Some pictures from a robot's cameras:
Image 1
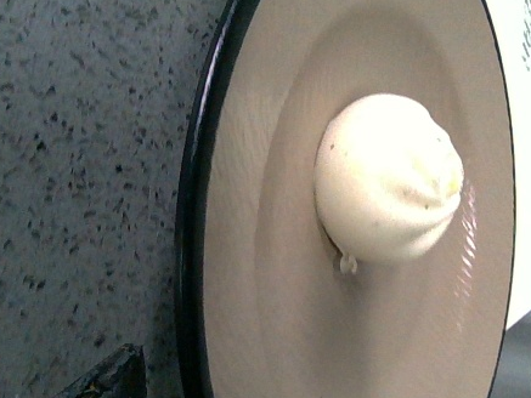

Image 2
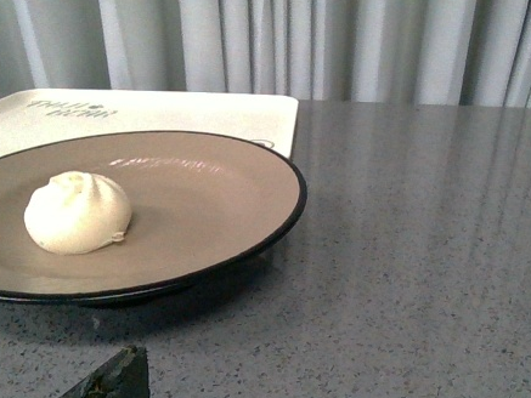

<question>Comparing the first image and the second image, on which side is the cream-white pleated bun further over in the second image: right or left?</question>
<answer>left</answer>
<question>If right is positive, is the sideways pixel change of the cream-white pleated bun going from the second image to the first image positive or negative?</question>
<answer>positive</answer>
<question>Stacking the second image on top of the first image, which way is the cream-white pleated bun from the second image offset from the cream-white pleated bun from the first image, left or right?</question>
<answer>left</answer>
